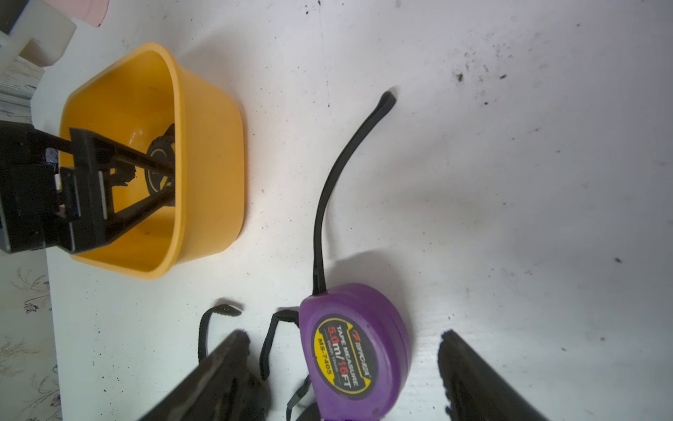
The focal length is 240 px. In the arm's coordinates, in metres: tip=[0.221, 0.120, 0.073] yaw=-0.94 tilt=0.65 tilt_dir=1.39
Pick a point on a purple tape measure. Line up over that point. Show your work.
Purple tape measure: pixel (356, 347)
Spot straight below the gripper: (376, 303)
Error right in the picture ≈ -0.009 m
Error up in the picture ≈ -0.021 m
Picture right, in the arm's axes = (cos(yaw), sin(yaw)) = (cos(-0.94), sin(-0.94)) = (0.590, -0.808)
Picture up, in the arm's axes = (-sin(yaw), cos(yaw)) = (0.808, 0.590)
Move = error right × picture right + error up × picture up = -0.009 × (0.590, -0.808) + (-0.021) × (0.808, 0.590) = (-0.022, -0.005) m
Goal = tip + move = (0.221, 0.120) + (-0.022, -0.005) = (0.199, 0.115) m
Length of the move = √((-0.022)² + (-0.005)²) = 0.023 m
Lined up before the move (within 0.02 m)? 0.023 ≥ 0.02, so no
